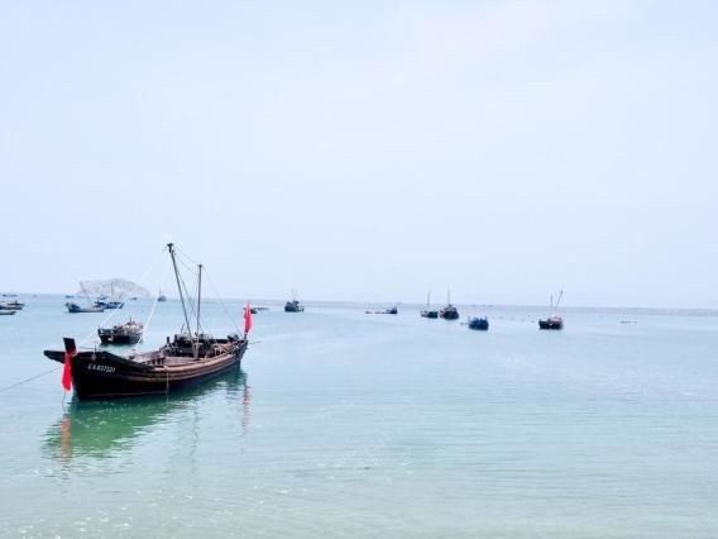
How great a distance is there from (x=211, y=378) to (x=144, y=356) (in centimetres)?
529

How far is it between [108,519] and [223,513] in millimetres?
3188

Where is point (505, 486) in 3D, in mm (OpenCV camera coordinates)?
(5051, 7528, 21312)

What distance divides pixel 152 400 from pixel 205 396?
3952 mm

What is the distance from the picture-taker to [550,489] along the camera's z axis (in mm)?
21256

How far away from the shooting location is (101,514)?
17400 millimetres

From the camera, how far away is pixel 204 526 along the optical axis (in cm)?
1679

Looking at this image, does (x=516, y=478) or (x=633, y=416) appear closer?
(x=516, y=478)

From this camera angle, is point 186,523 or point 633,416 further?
point 633,416

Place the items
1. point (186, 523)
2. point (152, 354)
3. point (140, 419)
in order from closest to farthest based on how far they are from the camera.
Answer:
1. point (186, 523)
2. point (140, 419)
3. point (152, 354)

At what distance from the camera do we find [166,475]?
849 inches

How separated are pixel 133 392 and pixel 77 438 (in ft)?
31.7

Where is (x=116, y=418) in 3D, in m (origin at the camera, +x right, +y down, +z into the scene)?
(-12.71, 7.81, 31.76)

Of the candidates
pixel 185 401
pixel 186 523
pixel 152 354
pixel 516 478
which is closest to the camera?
pixel 186 523

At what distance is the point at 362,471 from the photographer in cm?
2257

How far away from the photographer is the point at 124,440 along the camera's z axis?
87.7 feet

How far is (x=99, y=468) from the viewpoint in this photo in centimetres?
2225

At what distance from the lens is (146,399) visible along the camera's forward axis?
122ft

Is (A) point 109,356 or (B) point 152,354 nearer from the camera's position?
(A) point 109,356

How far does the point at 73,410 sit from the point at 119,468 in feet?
44.4

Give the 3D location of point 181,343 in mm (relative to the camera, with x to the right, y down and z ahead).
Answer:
(-14949, 6246, 51024)

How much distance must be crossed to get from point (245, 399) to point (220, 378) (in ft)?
30.8

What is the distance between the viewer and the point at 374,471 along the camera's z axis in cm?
2263
